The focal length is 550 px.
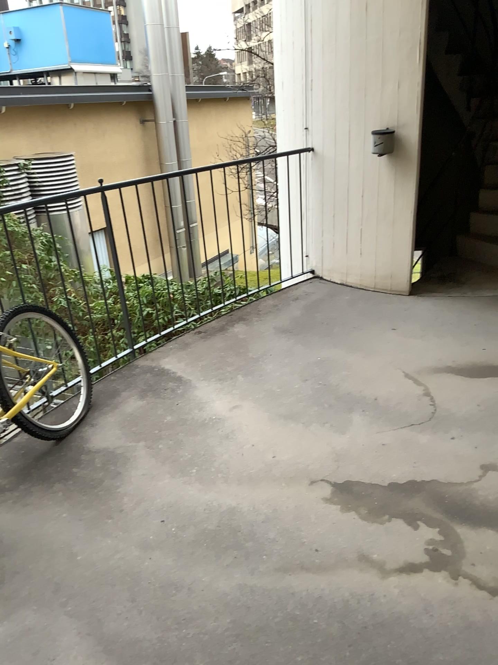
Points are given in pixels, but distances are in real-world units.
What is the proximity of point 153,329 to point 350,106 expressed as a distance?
2.06m

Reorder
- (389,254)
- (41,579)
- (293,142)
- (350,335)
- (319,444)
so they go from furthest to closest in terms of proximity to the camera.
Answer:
(293,142)
(389,254)
(350,335)
(319,444)
(41,579)

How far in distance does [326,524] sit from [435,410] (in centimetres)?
96

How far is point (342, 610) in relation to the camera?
5.32ft

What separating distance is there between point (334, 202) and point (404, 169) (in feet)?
1.90

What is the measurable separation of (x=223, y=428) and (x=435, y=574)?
113 centimetres

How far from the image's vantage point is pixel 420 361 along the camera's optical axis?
3.10 meters

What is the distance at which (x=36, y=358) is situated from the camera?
270 centimetres

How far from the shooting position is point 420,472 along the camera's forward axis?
2201mm

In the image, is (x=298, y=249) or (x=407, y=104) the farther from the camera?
(x=298, y=249)

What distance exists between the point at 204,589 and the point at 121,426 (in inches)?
42.3

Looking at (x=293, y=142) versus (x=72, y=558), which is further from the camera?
(x=293, y=142)

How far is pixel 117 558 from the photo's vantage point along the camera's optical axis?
1.85 m

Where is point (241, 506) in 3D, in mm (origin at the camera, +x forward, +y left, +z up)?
(2059, 25, -674)

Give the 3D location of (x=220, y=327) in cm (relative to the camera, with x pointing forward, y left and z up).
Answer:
(369, 18, -1)

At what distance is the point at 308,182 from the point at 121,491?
10.4 feet

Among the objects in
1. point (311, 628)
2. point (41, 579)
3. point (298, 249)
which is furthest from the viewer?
point (298, 249)

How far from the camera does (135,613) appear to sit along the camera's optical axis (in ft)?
5.40

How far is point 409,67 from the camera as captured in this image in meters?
3.56

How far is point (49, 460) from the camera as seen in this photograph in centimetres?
239

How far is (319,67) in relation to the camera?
13.0ft

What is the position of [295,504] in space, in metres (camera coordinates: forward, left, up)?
(2.06, -0.18, -0.67)

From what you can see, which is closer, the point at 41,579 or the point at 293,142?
the point at 41,579
